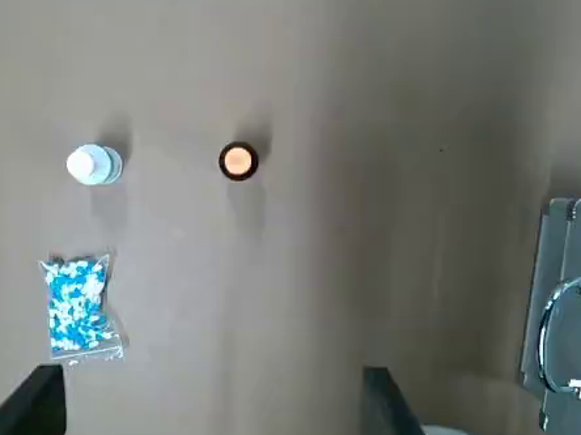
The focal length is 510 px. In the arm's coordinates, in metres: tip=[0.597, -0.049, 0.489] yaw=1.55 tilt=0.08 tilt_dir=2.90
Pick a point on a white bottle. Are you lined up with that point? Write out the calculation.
White bottle: pixel (93, 165)
Where the gripper would land: (236, 231)
Error right in the image: about -0.154 m
Error up in the image: about 0.081 m
Image right, in the arm's axes = (cos(yaw), sin(yaw)) = (cos(1.55), sin(1.55)) = (0.021, 1.000)
Image up, in the arm's axes = (-sin(yaw), cos(yaw)) = (-1.000, 0.021)
Move = error right * image right + error up * image up = -0.154 * (0.021, 1.000) + 0.081 * (-1.000, 0.021) = (-0.084, -0.152) m
Target = tip + move = (0.597, -0.049) + (-0.084, -0.152) = (0.513, -0.201) m
Length of the move = sqrt((-0.084)^2 + (-0.152)^2) = 0.174 m
Lined up (within 0.02 m)? 0.174 >= 0.02, so no
